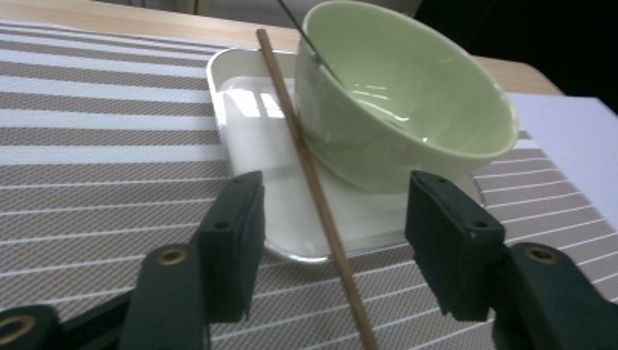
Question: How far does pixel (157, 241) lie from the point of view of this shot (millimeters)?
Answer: 144 mm

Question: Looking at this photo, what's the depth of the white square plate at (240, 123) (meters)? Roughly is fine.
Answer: 0.20 m

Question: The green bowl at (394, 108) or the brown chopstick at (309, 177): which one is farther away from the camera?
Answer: the green bowl

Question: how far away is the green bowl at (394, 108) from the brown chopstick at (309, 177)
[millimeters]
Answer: 100 mm

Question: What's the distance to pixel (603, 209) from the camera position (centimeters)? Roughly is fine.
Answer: 28 cm

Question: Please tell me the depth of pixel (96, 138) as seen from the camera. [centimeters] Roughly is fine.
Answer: 16 cm

